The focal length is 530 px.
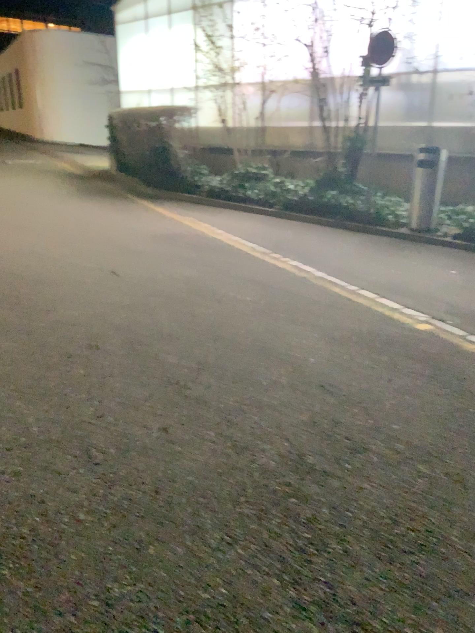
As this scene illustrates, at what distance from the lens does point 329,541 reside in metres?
1.94

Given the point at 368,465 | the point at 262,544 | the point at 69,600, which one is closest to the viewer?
the point at 69,600

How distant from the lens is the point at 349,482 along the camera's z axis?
227 centimetres

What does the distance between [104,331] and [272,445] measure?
5.60 ft

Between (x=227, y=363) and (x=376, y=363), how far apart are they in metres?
0.97

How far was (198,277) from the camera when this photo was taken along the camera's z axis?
4926 mm

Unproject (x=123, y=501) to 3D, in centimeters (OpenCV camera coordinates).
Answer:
(-45, 77, 210)

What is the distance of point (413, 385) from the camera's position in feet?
10.3

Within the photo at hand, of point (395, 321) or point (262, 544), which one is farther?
point (395, 321)

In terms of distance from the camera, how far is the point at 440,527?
2021 mm

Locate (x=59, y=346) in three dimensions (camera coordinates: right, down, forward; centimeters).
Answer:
(-116, 24, 345)

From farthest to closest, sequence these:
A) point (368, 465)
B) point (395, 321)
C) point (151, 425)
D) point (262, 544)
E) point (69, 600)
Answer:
point (395, 321) > point (151, 425) > point (368, 465) > point (262, 544) > point (69, 600)

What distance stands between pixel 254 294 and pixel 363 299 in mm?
955

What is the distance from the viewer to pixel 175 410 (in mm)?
2768

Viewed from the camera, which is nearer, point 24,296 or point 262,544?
point 262,544

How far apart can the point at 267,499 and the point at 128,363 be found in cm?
144

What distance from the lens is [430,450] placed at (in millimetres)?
2518

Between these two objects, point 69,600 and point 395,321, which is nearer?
point 69,600

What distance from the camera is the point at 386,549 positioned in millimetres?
1917

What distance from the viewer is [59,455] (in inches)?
93.3

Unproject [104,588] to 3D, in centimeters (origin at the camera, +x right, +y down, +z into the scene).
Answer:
(-43, 91, 172)

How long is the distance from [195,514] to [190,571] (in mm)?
271

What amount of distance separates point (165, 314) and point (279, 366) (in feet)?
3.77
